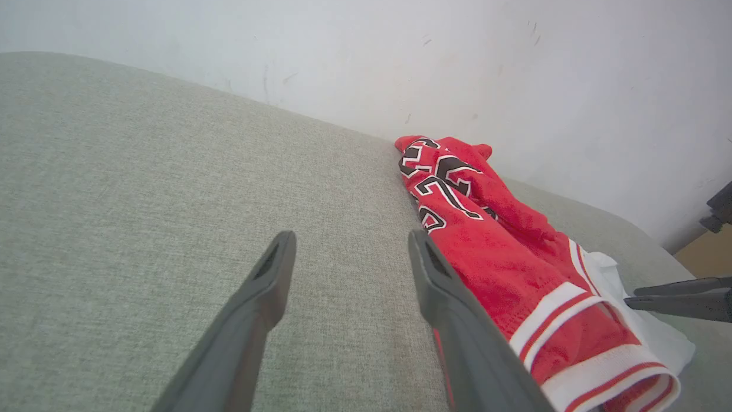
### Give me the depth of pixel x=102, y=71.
292 millimeters

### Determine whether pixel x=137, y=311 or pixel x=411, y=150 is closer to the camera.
Pixel x=137, y=311

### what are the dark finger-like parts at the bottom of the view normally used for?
They're gripper fingers, used for grasping and holding objects.

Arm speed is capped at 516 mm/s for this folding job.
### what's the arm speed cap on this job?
The arm speed is capped at 516 mm/s.

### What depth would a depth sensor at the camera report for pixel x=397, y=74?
502 millimeters

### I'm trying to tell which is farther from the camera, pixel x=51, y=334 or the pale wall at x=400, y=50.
The pale wall at x=400, y=50

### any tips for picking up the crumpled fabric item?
pinch a raised fold, lift slowly

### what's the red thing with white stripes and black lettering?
a sports jersey

